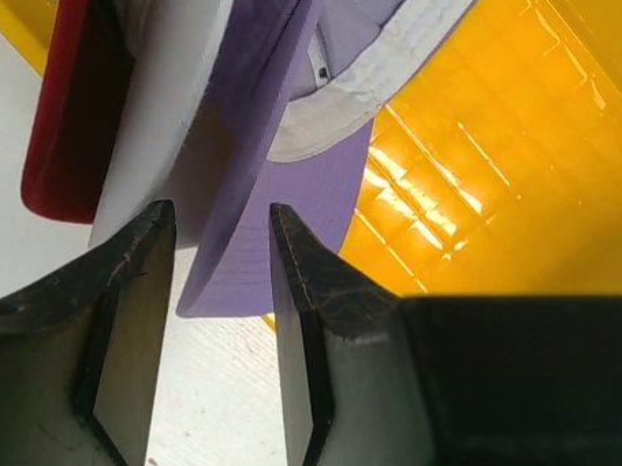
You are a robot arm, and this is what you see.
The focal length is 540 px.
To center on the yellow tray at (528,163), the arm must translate right.
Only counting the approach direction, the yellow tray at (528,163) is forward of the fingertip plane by twelve centimetres.
